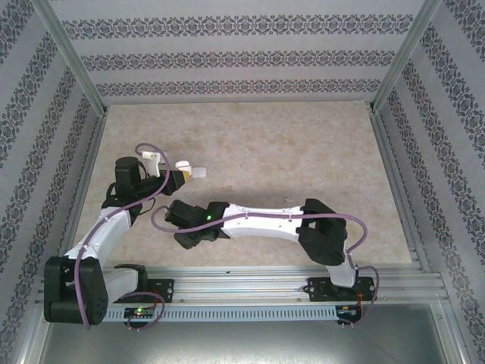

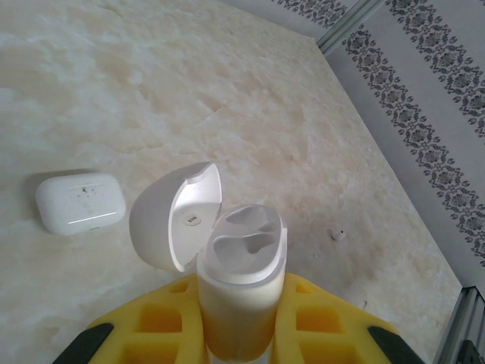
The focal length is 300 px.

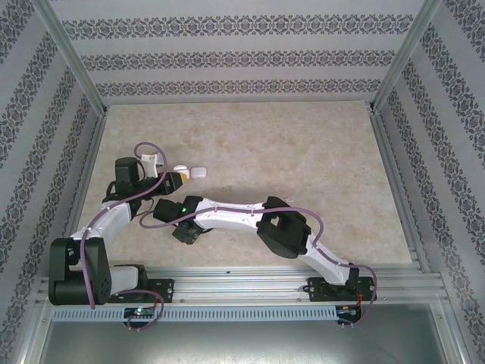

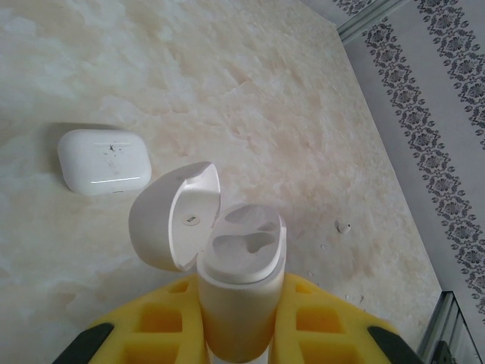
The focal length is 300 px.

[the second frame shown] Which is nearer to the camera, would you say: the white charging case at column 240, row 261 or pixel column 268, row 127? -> white charging case at column 240, row 261
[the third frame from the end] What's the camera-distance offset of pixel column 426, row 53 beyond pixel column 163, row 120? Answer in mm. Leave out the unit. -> 371
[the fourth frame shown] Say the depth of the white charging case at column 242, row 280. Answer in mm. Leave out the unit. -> 64
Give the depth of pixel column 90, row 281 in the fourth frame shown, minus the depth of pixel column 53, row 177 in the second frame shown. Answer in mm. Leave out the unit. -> -35
